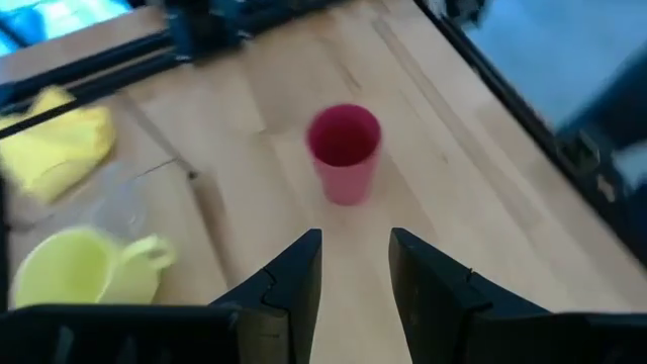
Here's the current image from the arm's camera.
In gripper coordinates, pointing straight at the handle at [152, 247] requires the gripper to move down.
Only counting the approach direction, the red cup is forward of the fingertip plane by 26.6 cm.
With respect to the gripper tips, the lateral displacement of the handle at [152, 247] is 17.8 cm left.
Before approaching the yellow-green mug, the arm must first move 24.6 cm left and 12.6 cm down.
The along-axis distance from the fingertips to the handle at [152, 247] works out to 17.6 cm.
